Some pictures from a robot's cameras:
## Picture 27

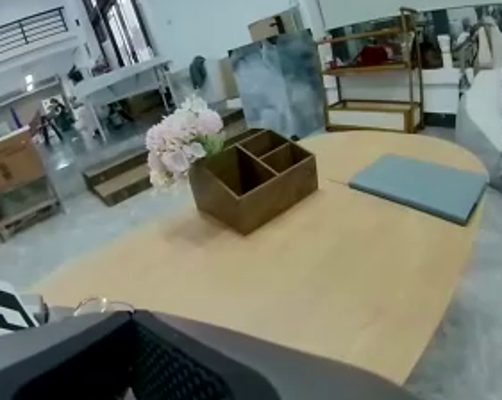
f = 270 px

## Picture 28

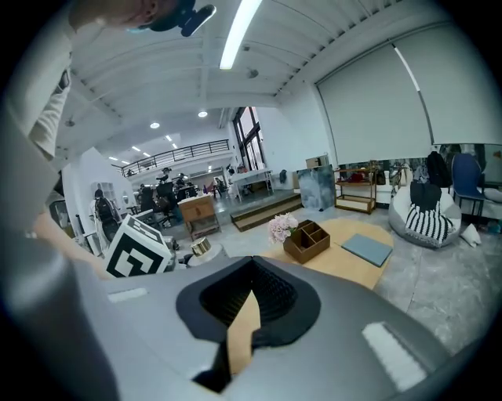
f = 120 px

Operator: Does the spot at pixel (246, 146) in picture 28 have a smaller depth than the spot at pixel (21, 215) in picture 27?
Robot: no
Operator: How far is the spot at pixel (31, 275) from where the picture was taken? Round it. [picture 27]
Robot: 1.08 m
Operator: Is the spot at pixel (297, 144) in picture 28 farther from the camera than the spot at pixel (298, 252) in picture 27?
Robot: yes
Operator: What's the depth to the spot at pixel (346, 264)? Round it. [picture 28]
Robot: 0.38 m
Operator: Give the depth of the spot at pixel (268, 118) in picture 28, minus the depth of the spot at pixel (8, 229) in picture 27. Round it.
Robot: 1.52 m
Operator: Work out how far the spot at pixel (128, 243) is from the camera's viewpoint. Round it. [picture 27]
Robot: 0.48 m
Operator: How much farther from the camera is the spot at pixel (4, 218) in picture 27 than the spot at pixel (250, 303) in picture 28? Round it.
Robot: 1.17 m
